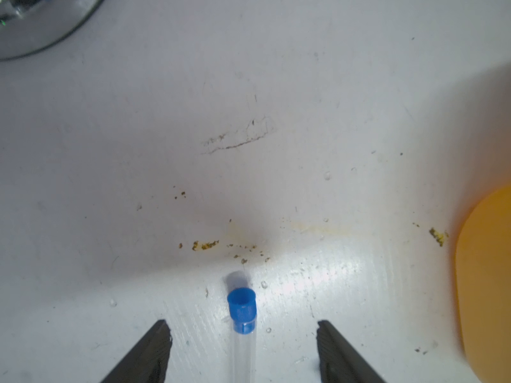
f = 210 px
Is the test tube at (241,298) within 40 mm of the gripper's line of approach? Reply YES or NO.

YES

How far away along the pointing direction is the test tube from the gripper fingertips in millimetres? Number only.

24

